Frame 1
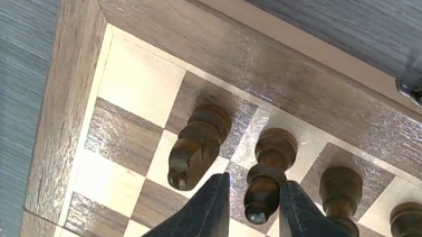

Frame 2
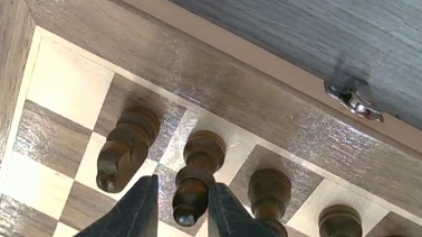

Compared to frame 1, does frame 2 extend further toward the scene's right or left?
right
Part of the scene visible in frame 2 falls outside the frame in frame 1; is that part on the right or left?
right
